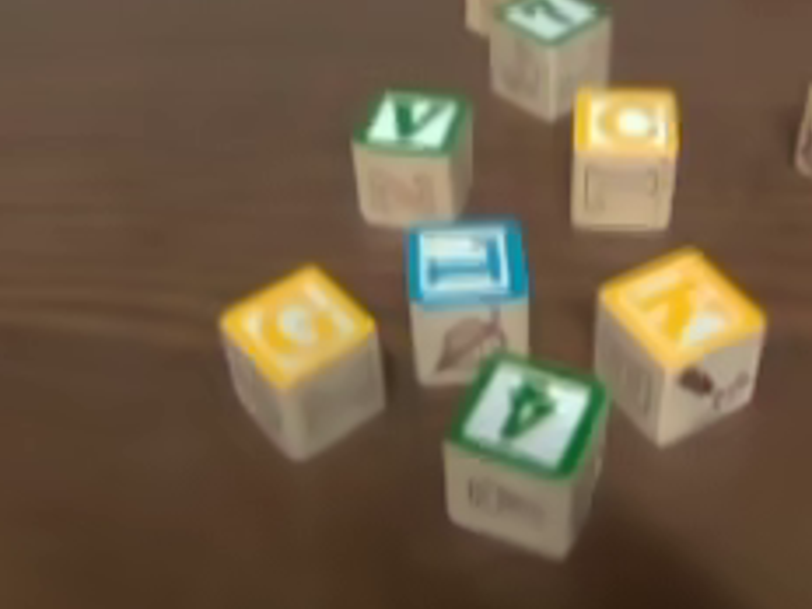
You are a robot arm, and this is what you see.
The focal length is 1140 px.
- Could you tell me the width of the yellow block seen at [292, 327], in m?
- approx. 0.028 meters
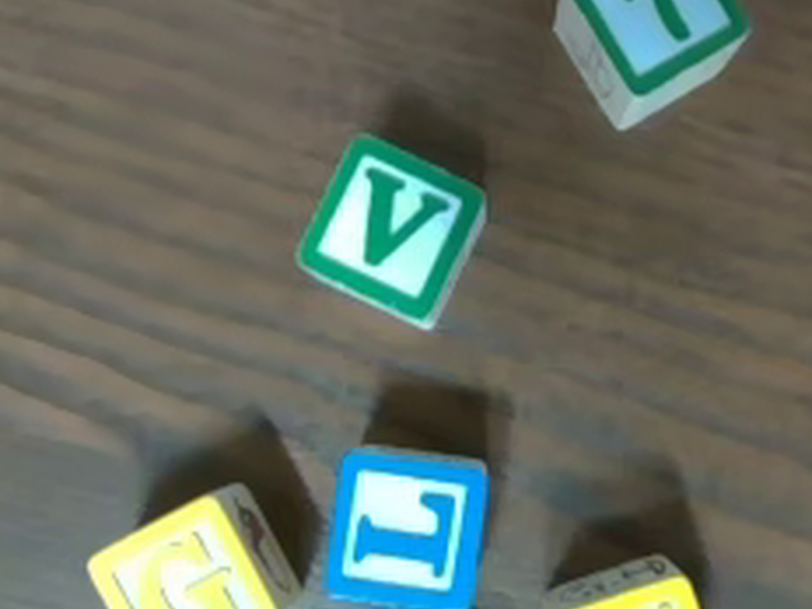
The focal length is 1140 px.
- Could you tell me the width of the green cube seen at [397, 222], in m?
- approx. 0.031 meters
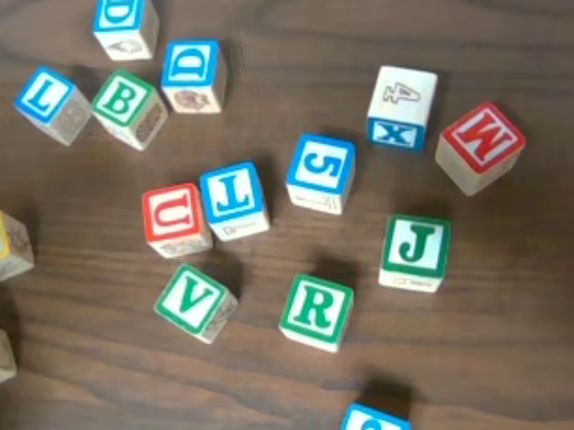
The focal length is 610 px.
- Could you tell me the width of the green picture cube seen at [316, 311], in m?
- approx. 0.031 meters
